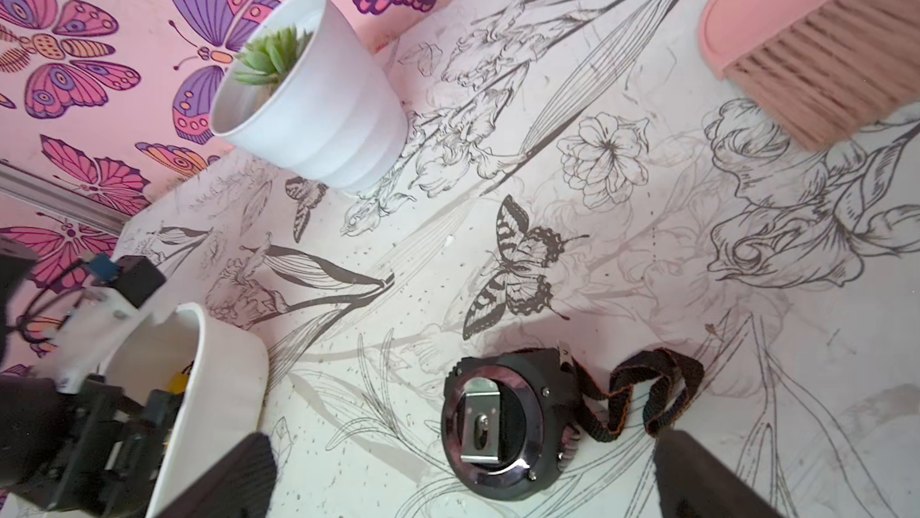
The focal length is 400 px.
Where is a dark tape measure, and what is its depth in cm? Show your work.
Position in the image: (515, 409)
Edge pixels: (442, 436), (692, 398)
Size in the image = √((692 − 442)² + (436 − 398)²) = 253 px
True size ≈ 11.1 cm
Depth = focal length × true size ÷ size in the image = 400 × 11.1 ÷ 253 = 17.5 cm
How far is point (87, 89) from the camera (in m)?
0.549
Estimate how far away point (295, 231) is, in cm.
40.5
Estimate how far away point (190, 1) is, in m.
0.456
